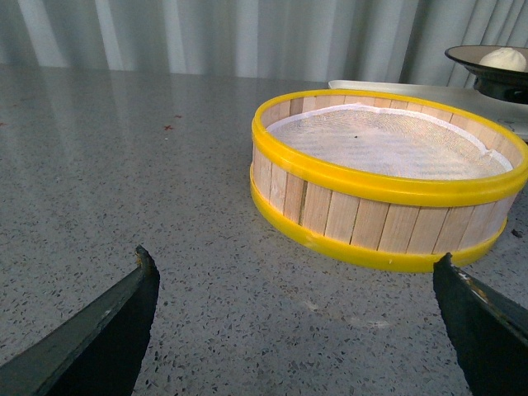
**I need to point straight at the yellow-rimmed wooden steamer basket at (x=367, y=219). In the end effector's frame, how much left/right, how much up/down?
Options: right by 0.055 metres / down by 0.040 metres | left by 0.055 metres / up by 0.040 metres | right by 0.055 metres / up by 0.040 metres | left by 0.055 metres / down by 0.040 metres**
right by 0.055 metres / down by 0.040 metres

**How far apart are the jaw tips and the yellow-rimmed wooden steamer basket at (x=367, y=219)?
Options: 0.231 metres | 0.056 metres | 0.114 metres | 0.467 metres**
0.114 metres

